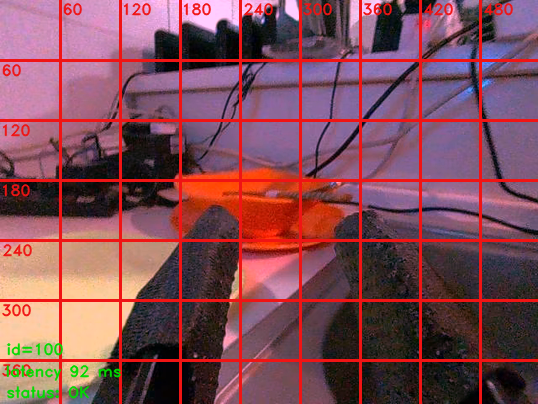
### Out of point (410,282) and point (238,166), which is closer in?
Closer: point (410,282)

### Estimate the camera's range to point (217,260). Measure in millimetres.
Close to 76 mm.

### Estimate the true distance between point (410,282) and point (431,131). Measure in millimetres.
roughly 462 mm

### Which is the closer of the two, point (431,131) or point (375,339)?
Going with point (375,339).

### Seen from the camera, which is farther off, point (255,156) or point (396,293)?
Point (255,156), I'd say.

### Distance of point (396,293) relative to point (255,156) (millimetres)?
Estimated: 580 mm.

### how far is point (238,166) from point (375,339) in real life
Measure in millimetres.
I'd say 591 mm.

